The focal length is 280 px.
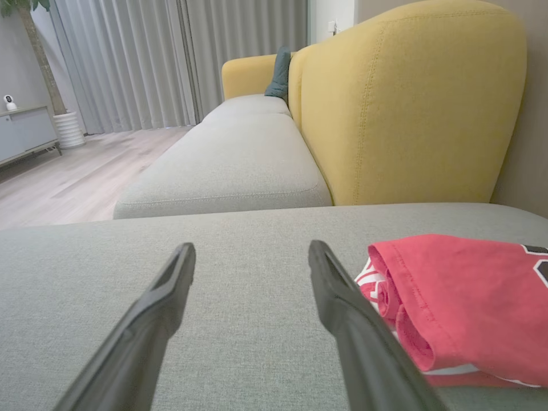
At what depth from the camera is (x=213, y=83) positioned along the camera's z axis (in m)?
3.606

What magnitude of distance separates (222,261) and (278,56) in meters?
2.373

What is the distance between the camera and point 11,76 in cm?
256.4

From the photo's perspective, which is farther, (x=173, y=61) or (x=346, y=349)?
(x=173, y=61)

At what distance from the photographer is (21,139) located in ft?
7.493

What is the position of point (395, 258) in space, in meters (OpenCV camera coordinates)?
(0.107, 0.047, 0.254)

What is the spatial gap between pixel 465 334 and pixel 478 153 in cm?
50.0

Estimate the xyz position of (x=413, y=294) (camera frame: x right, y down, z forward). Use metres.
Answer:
(0.109, 0.070, 0.224)

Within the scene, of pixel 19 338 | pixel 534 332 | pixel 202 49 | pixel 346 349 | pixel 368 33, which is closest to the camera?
pixel 346 349

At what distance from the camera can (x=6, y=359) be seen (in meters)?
0.230

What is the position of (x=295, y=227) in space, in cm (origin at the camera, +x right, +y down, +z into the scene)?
(3.2, 3.3, 42.1)

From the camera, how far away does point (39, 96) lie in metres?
2.893

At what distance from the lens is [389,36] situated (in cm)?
51.2

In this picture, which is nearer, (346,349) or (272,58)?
(346,349)

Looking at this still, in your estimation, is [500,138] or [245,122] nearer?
[500,138]

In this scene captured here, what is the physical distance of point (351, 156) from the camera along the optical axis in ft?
1.999

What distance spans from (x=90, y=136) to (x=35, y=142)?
1.301 metres

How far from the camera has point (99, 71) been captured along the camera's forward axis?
3481 millimetres

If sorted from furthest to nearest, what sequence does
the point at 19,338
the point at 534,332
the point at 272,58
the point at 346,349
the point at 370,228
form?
the point at 272,58, the point at 370,228, the point at 19,338, the point at 534,332, the point at 346,349

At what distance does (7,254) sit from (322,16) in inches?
111.02

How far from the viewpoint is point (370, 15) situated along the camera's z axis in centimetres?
145.4

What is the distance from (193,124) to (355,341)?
3.984 m

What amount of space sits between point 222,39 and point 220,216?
3.582 meters
